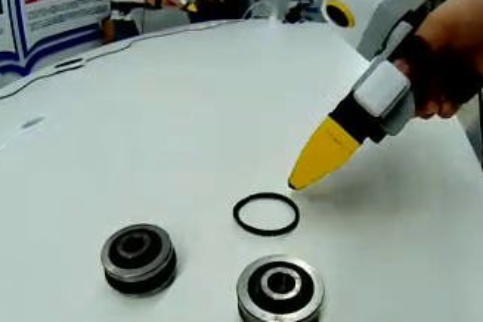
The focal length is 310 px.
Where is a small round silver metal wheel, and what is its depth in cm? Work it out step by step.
Pixel: (278, 287)
Edges: (238, 296), (322, 296)
Size in pixels = 322 - 238 = 84 px
True size ≈ 3.9 cm
Depth = focal length · true size / size in pixels = 310 · 3.9 / 84 = 14.4 cm
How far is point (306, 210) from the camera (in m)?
0.215
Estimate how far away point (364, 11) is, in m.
0.175
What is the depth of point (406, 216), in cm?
20.6
